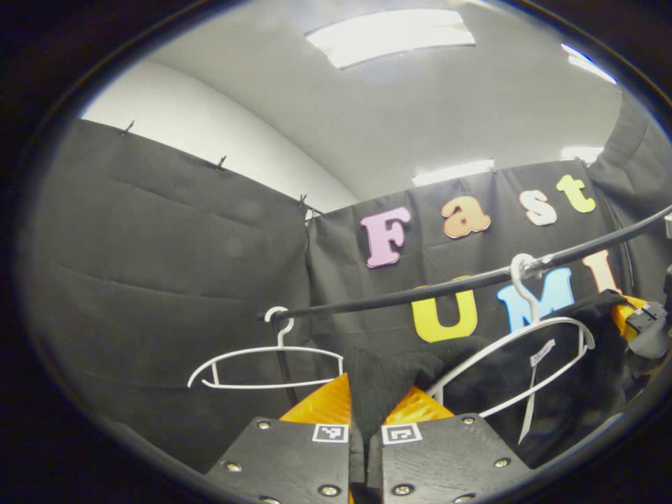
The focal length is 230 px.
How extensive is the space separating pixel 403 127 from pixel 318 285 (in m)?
2.119

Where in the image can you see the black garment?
[390, 375]

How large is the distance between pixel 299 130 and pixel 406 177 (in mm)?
1590

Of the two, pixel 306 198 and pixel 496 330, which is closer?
pixel 496 330

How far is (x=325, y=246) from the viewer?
141.2 centimetres

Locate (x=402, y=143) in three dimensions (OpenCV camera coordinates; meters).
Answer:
(0.745, -1.476, 2.284)

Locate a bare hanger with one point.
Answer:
(264,357)

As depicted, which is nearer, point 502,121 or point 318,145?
point 502,121

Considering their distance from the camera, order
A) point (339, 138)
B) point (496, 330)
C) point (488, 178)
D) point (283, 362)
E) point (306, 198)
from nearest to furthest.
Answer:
1. point (283, 362)
2. point (496, 330)
3. point (488, 178)
4. point (306, 198)
5. point (339, 138)

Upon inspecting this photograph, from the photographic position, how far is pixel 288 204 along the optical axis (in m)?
1.491

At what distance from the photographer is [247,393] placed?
0.698m

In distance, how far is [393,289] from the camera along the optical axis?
105.9cm

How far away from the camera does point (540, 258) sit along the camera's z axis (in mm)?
181

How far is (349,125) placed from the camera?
2.144m

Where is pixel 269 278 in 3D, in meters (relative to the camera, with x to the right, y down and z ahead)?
(-0.337, 0.152, 1.093)

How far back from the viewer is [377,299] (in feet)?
1.006

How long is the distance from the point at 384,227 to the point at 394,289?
394 mm

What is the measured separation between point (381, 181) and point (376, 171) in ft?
0.795

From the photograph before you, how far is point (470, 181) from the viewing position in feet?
3.254
